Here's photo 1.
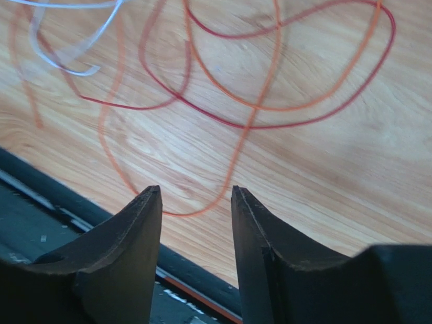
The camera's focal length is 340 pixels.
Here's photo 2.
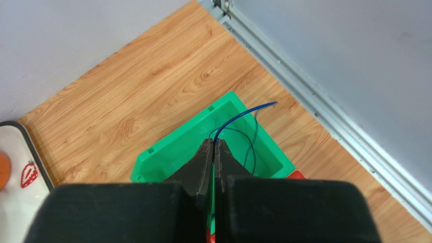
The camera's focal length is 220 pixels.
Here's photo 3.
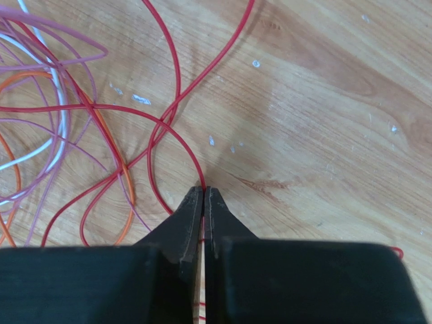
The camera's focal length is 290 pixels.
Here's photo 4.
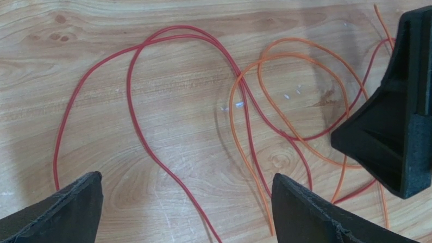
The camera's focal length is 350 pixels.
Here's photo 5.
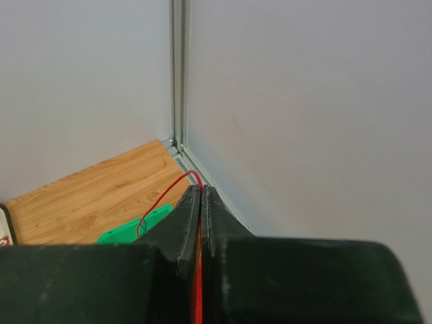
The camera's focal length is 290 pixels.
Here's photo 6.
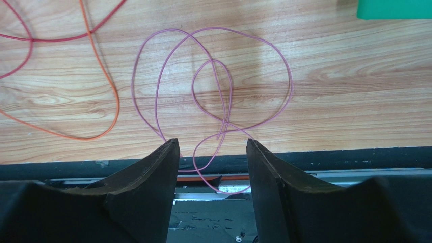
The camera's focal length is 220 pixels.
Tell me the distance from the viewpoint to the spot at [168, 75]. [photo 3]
12.8 centimeters
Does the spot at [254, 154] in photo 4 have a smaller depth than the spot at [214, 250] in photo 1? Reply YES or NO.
YES
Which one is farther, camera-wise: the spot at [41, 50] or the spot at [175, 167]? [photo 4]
the spot at [175, 167]
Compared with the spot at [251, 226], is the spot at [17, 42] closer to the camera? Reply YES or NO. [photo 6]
YES
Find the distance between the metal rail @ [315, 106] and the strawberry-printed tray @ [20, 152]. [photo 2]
49.9 centimeters
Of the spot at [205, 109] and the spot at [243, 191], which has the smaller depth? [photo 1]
the spot at [243, 191]
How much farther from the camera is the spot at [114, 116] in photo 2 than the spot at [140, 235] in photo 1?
27.0 centimeters
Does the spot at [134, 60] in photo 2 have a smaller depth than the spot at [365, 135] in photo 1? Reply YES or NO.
NO
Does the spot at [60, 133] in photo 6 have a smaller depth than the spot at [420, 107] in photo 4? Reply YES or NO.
NO
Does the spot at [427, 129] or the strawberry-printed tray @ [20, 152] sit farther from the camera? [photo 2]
the strawberry-printed tray @ [20, 152]
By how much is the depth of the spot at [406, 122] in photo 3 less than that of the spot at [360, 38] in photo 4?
16.5 centimeters
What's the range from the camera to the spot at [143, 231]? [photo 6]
7.8 centimeters
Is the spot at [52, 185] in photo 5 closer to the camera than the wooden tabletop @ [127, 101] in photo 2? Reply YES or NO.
NO
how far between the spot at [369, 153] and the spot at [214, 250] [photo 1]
14.4 centimeters
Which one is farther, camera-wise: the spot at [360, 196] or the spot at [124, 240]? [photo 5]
the spot at [124, 240]
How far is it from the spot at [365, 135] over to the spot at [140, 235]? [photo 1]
19.5 centimeters
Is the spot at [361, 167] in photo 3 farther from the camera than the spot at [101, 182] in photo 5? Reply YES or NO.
NO
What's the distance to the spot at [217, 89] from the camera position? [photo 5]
56.6 centimeters
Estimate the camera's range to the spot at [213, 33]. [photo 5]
50.2 centimeters
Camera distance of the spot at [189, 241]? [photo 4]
22.3 centimeters
